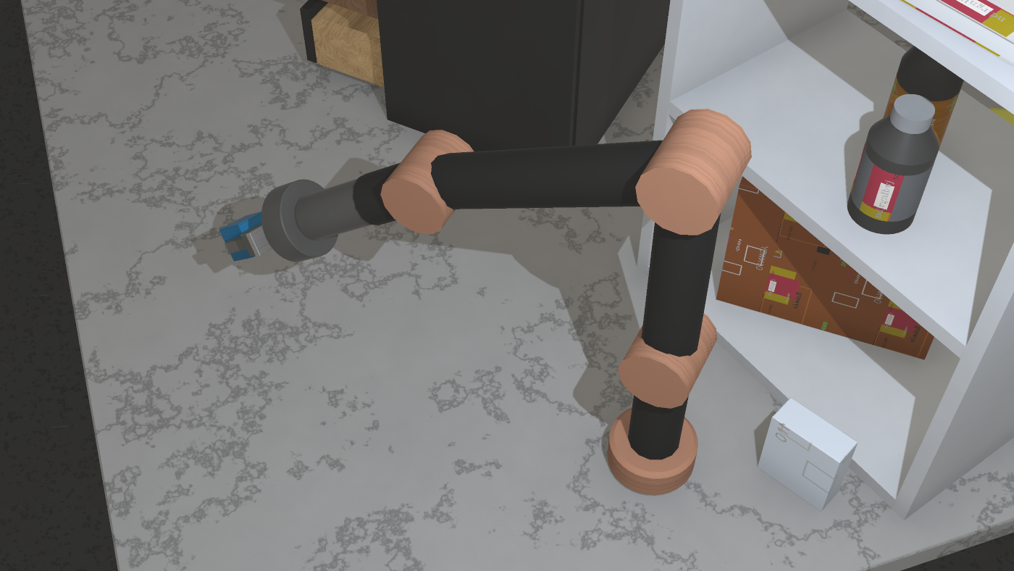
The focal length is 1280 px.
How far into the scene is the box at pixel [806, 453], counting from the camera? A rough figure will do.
4 feet.
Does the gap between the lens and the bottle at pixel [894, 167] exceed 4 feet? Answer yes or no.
No.
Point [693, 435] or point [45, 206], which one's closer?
Point [693, 435].
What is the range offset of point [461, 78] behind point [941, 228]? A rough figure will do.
1 foot.
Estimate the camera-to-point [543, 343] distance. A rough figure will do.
4 feet.
